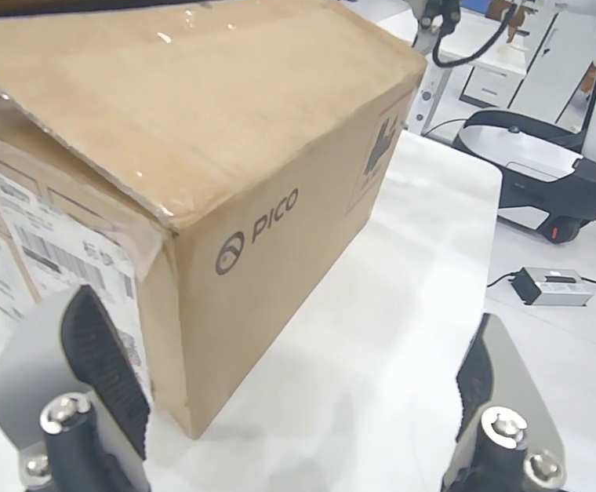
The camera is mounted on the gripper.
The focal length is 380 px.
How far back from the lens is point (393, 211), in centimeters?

About 46 cm.

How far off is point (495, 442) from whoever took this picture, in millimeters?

About 75 mm.

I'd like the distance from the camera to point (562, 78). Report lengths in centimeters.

About 259 cm.

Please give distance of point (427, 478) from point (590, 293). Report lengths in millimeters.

About 1516 mm.

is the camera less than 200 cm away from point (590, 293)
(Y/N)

Y.

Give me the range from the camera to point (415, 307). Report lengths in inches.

About 13 in.

